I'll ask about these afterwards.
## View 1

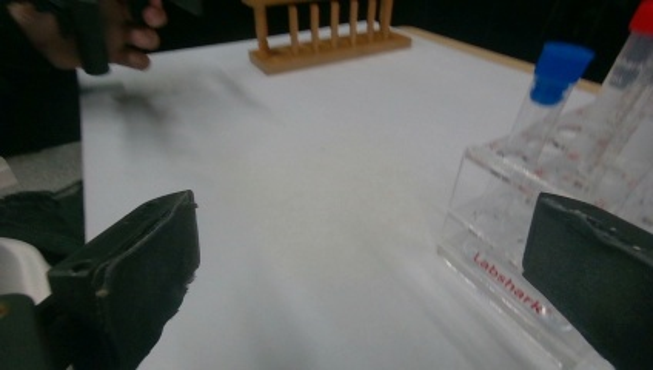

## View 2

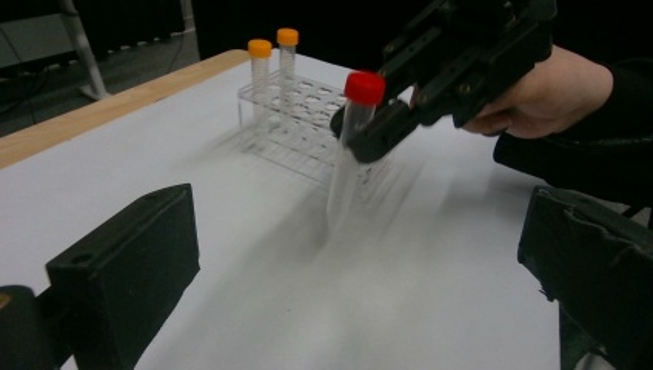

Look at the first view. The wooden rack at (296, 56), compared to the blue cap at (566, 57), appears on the left side in the image.
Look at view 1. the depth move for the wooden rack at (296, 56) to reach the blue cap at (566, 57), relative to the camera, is closer
